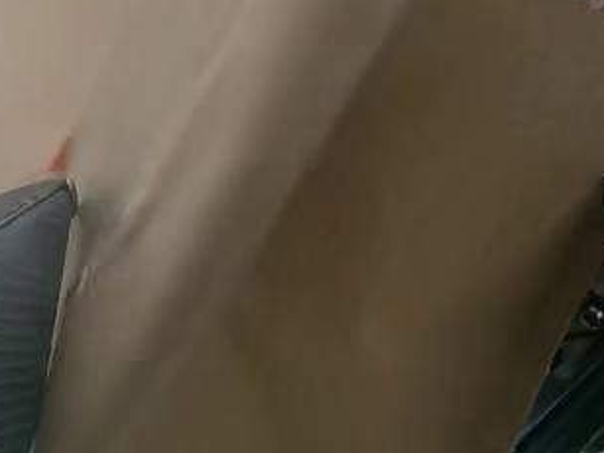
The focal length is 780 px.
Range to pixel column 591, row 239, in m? 0.106
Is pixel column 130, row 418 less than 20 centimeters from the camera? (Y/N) Y.
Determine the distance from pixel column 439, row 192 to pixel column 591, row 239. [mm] 27
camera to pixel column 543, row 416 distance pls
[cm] 13.4
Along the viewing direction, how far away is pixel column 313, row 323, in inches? 3.6
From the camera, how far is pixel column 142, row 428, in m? 0.083
